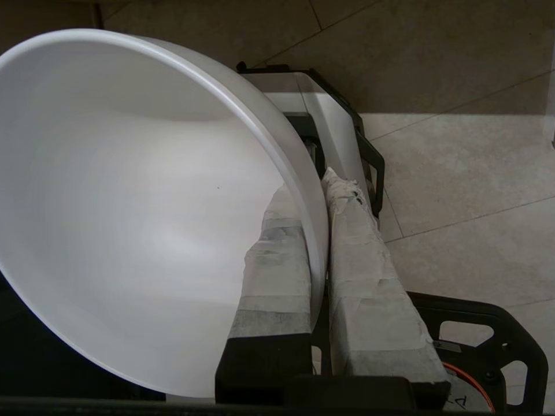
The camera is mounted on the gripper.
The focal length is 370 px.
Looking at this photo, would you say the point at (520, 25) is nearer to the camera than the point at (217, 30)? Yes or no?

yes

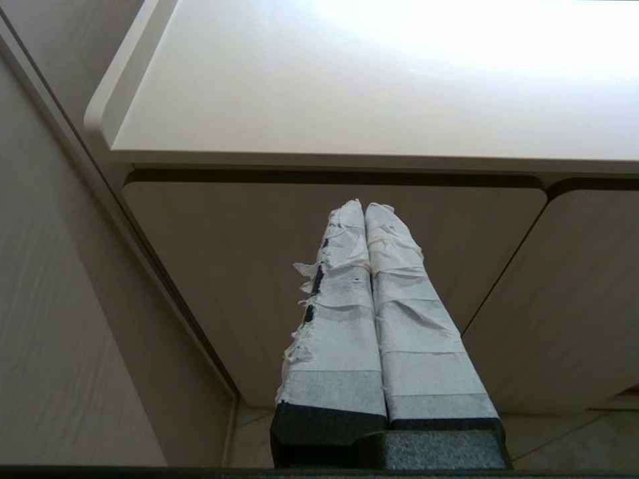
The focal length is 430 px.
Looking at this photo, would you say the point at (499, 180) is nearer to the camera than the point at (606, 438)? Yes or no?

yes

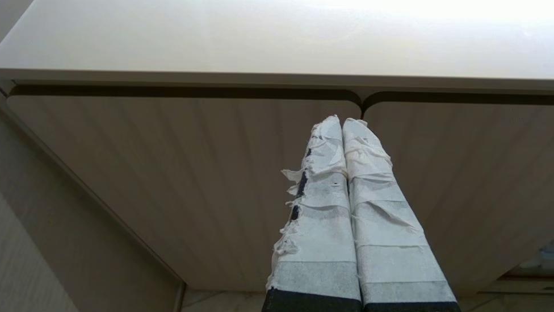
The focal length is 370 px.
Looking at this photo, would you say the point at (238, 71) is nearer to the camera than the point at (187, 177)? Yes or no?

yes

